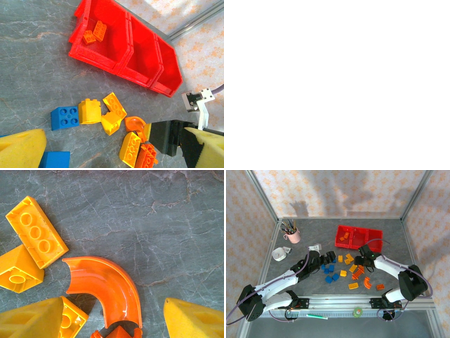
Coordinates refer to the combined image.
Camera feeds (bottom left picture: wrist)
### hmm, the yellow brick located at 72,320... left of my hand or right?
Left.

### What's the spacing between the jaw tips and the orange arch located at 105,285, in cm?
3.3 cm.

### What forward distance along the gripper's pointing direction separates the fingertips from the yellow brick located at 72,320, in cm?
1.3 cm.

